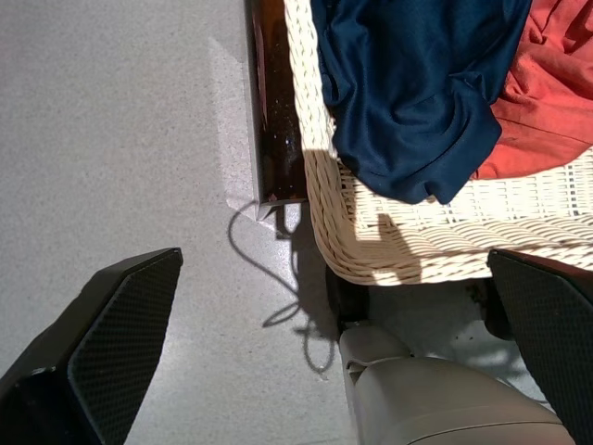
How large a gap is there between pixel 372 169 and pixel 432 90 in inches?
2.40

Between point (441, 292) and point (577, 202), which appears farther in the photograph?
point (441, 292)

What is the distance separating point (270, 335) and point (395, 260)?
0.448 metres

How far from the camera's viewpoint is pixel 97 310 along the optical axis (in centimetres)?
7.5

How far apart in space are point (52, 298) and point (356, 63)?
0.682 m

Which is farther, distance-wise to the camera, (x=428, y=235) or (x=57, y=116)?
(x=57, y=116)

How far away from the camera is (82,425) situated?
67 millimetres

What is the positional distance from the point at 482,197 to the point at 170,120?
1.758ft

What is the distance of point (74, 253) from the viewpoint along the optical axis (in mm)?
652

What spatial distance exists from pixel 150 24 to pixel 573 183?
67.0 centimetres

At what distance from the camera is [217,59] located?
0.631 m

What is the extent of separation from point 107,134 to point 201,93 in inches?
7.32

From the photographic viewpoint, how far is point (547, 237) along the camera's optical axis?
255 mm

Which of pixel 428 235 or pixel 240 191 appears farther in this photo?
pixel 240 191

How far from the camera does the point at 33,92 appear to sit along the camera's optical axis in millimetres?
651

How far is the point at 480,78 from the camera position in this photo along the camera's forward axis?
0.243m

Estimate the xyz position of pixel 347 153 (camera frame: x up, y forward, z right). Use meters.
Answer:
(0.049, 0.247, 0.037)

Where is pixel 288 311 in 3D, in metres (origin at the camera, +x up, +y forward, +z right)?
(-0.148, 0.632, -0.010)

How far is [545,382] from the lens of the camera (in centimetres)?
8.2

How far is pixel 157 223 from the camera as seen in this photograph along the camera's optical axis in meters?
0.642

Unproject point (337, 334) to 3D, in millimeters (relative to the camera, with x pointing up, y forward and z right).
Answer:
(-187, 627, 75)
